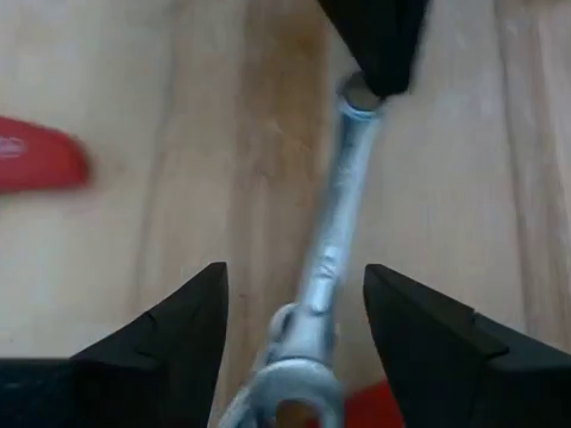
What is the distance between the camera and the spot at [537, 306]? Answer in cm. Tell me briefly. Answer: The spot at [537, 306] sits about 12.6 cm away.
Tell me: the spot at [177, 314] or the spot at [227, 195], which is nearer the camera? Tell me briefly. Answer: The spot at [177, 314], I think.
How far away does the spot at [428, 237] sit from the point where this was shot? Answer in cm. Tell me briefly. Answer: I'd say 13.0 cm.
How far away does the spot at [152, 177] sit from the point where this was shot? Answer in cm. Tell me briefly. Answer: The depth is 12.9 cm.
Checking: how far is the spot at [428, 237] from the spot at [152, 177]? Answer in cm. Tell me briefly. Answer: 9.4 cm
